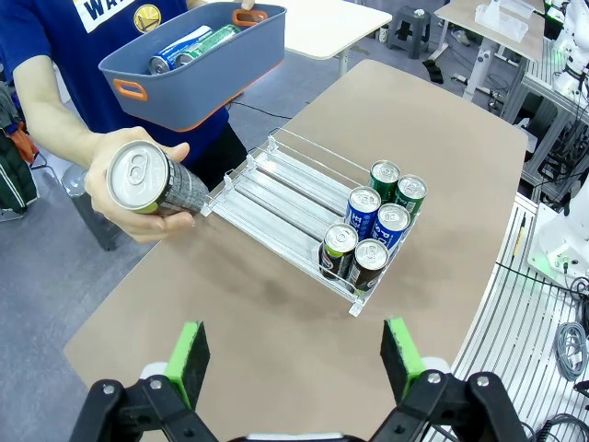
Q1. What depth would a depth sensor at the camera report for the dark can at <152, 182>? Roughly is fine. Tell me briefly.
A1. 11 inches, roughly.

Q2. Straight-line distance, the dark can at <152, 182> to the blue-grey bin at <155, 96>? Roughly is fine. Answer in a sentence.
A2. They're about 8 inches apart.

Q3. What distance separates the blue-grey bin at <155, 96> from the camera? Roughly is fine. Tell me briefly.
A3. Maybe 16 inches.

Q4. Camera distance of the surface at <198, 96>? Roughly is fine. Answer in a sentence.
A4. That's 17 inches.

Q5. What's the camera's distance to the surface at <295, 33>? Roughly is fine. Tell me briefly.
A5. Around 44 inches.

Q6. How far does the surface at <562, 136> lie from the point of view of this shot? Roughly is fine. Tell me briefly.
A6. Around 69 inches.

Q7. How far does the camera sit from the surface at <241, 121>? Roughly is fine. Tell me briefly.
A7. Around 86 inches.

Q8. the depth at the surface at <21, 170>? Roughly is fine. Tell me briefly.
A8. Depth: 62 inches.

